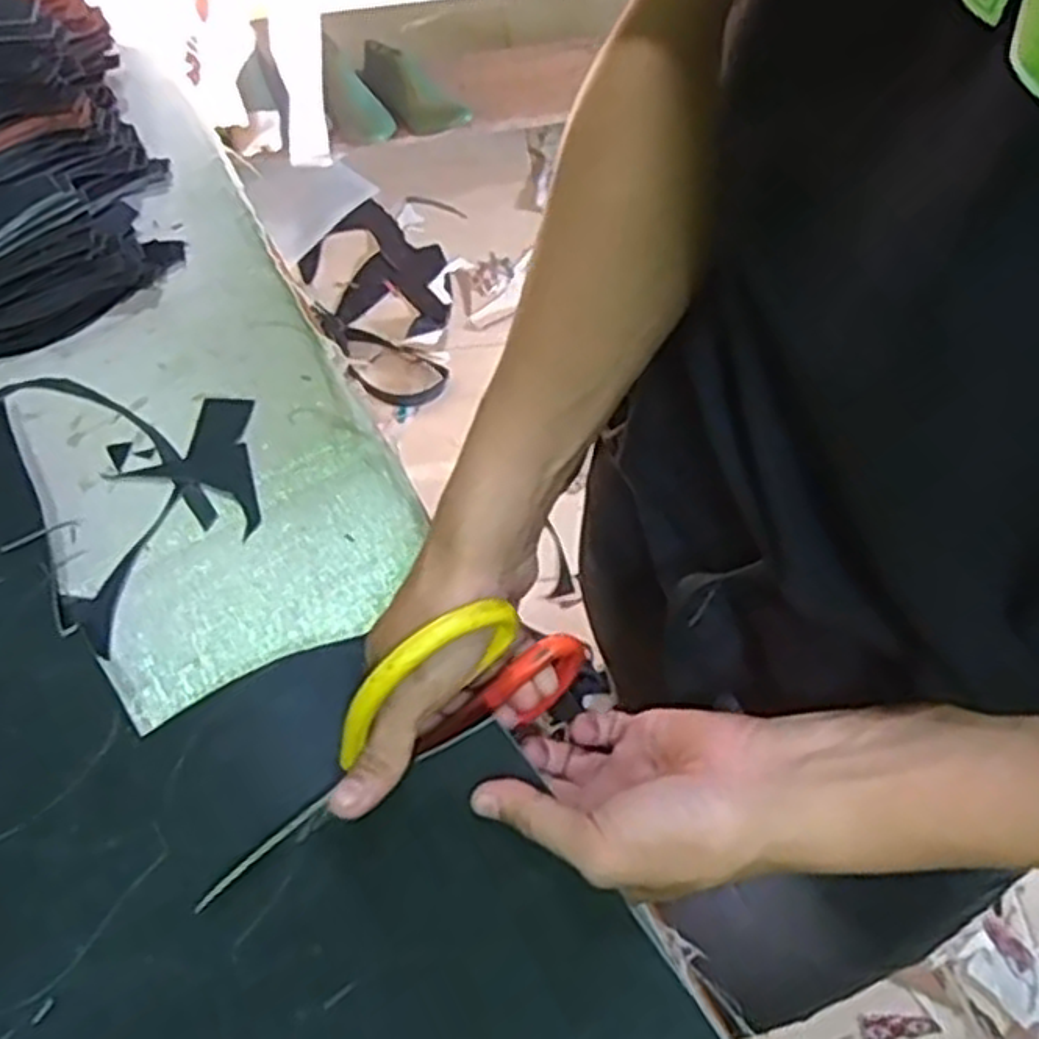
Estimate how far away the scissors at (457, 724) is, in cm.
43.9
